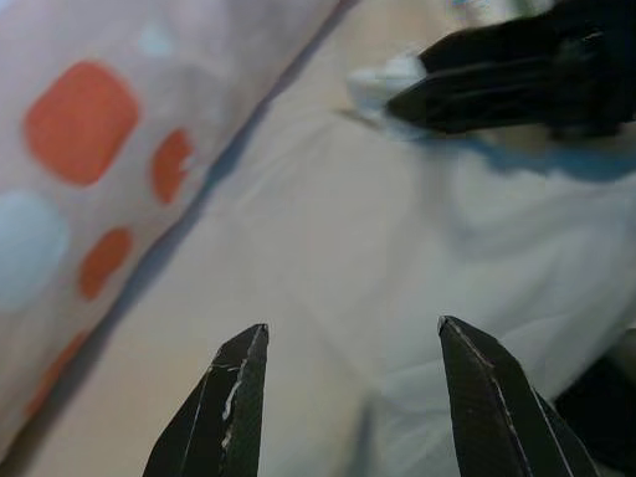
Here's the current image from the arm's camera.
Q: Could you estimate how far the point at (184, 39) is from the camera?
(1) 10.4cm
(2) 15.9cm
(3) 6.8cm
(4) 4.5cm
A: 2
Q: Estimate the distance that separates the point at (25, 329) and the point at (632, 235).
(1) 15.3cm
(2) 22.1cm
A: 2
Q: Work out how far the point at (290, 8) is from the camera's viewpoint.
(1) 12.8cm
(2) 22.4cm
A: 2
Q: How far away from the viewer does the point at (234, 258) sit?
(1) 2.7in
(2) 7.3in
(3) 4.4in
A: 2
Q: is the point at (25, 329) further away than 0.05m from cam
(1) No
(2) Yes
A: 2
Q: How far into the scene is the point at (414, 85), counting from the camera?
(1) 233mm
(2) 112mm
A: 1
